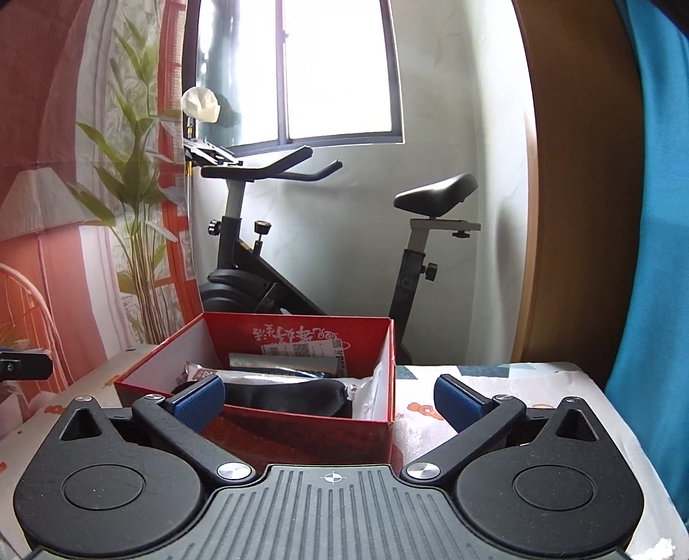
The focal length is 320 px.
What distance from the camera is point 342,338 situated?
1.537 feet

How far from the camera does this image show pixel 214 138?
4.432 ft

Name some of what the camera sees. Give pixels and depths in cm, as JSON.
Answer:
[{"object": "wooden panel", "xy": [572, 194], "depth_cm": 44.6}]

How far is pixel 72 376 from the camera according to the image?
49.8 centimetres

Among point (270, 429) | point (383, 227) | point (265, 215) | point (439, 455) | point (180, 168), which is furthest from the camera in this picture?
point (265, 215)

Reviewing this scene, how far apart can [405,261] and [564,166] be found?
1.714 feet

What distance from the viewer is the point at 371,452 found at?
255mm

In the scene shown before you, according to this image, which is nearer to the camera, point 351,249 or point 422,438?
point 422,438

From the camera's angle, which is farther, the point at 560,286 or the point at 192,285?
the point at 192,285

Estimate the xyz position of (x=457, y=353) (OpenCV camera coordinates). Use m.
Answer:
(0.523, 0.209, 1.236)

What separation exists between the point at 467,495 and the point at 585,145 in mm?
663

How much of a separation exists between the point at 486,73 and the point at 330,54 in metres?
0.73

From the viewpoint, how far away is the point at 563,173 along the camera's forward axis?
1.444 ft

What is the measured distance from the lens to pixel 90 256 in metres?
0.55

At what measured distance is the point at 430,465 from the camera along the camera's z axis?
0.06 meters

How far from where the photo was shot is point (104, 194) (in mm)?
562

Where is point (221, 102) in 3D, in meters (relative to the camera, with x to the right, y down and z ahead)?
(-0.525, -0.969, 1.288)

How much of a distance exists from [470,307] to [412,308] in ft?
0.76
